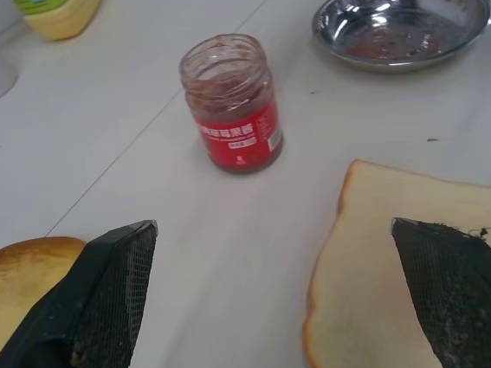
Width of the jar located at column 234, row 103 please.
A. 25mm
B. 53mm

B

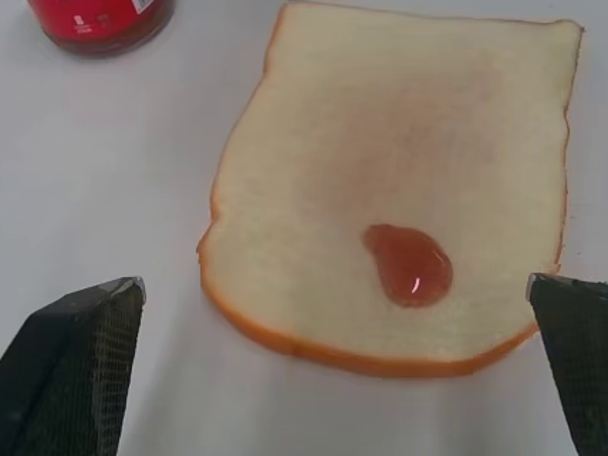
Width of the bread located at column 433, row 156 please.
A. 104mm
B. 224mm
C. 22mm
D. 48mm

A

